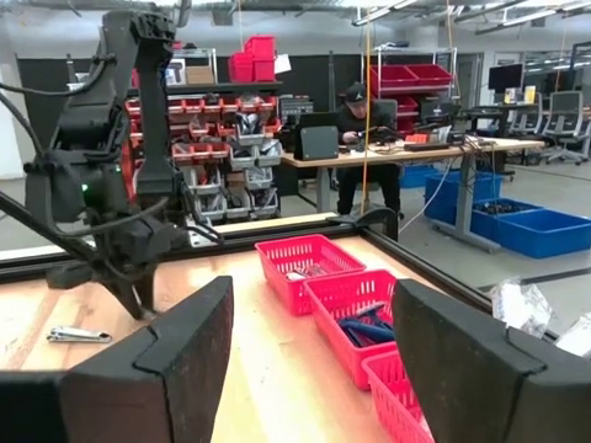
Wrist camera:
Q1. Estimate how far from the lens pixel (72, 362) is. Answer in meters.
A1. 0.42

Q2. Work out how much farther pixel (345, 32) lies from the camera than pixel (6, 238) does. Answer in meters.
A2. 2.00

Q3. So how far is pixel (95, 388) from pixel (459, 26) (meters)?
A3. 6.08

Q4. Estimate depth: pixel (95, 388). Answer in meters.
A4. 0.04

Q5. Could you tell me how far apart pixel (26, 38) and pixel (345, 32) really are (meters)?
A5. 3.76

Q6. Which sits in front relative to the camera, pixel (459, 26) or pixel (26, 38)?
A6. pixel (26, 38)

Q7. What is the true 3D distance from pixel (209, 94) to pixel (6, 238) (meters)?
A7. 2.18

